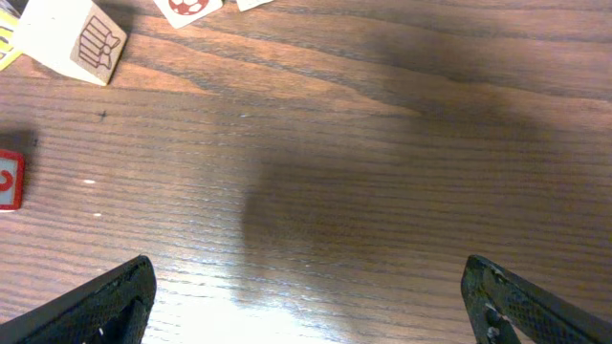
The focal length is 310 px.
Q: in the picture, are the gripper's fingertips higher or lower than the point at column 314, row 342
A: higher
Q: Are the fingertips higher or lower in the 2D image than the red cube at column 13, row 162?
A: lower
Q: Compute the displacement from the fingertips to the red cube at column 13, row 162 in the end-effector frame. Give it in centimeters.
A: 14.3 cm to the left, 1.1 cm up, 6.7 cm forward
